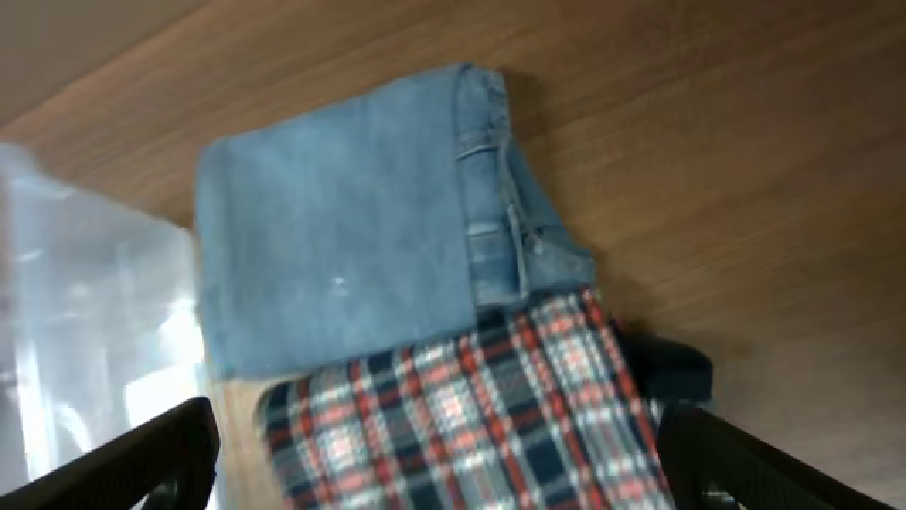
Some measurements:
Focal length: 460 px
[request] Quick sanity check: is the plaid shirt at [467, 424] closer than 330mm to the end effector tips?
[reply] yes
